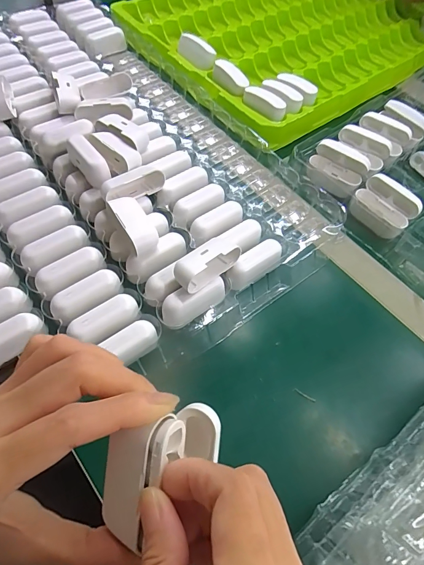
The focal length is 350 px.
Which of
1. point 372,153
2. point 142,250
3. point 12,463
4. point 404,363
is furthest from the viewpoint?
point 372,153

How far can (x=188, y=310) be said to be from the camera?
12.23 inches

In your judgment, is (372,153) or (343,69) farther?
(343,69)

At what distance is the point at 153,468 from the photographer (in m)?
0.154

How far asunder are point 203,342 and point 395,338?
0.699 ft

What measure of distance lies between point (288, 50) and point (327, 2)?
18.4 centimetres

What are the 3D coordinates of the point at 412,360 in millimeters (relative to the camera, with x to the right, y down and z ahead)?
(211, 82, 369)

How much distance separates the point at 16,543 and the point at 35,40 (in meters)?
0.592

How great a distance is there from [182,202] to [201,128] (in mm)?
155

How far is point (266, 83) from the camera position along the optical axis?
472mm

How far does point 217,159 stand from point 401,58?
0.354 meters

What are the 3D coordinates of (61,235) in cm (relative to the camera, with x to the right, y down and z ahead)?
(-14.2, -4.5, 33.2)

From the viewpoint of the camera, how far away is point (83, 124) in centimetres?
38.2

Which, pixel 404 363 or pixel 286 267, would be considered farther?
pixel 404 363

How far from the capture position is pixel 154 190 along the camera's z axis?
0.366 m

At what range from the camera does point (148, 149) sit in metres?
0.390

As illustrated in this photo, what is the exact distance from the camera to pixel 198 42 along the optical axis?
1.654 feet

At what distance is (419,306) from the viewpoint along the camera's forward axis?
36.6 cm

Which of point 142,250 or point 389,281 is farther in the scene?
point 389,281

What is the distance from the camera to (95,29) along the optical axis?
519 millimetres

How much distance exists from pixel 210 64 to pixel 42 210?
1.083ft

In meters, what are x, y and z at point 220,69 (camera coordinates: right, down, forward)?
(0.012, -0.305, 0.500)

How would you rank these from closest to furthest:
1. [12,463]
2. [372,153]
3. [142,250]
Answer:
1. [12,463]
2. [142,250]
3. [372,153]
